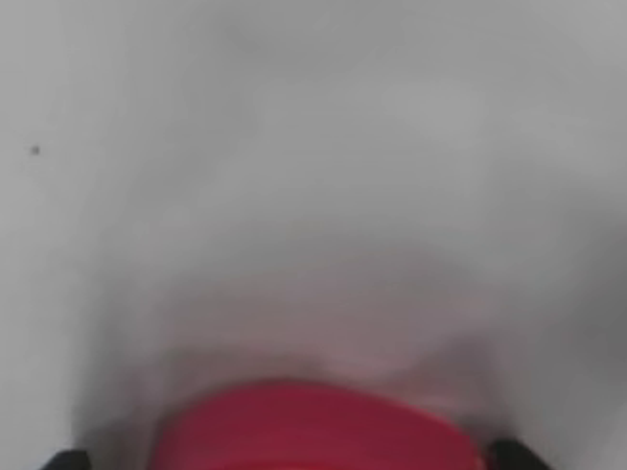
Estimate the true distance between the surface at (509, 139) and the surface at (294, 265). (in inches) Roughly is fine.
About 1 inch, straight-line.
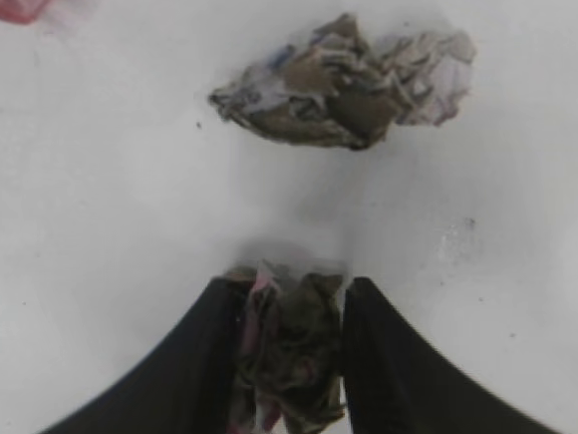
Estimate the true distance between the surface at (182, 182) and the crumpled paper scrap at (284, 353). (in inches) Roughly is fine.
About 2 inches, straight-line.
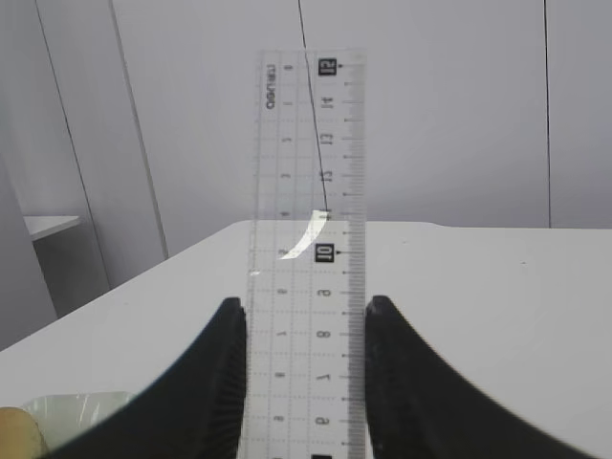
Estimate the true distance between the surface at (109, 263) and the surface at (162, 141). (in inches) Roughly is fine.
About 20 inches, straight-line.
